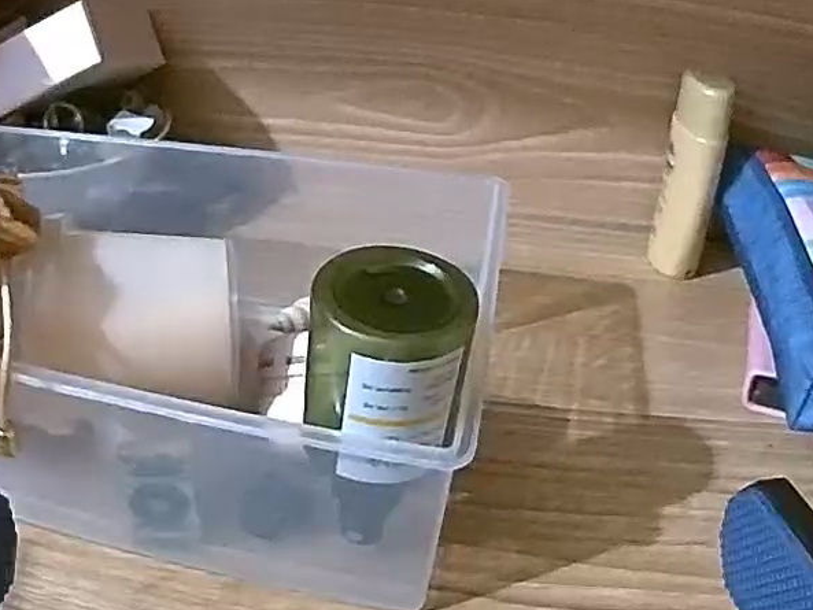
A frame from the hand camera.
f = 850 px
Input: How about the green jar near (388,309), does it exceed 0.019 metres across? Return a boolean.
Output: true
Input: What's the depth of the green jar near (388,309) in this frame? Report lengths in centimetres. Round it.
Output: Somewhere near 20 centimetres.
